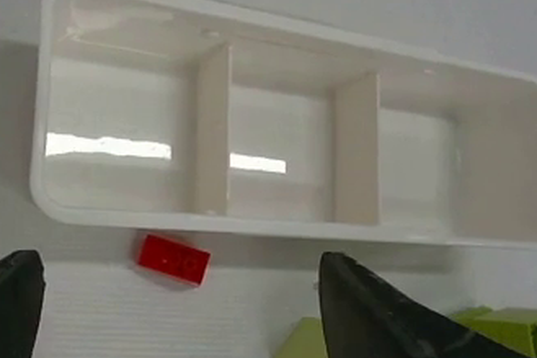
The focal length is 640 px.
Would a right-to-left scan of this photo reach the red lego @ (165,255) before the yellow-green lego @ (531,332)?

no

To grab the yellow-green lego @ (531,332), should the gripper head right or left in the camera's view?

right

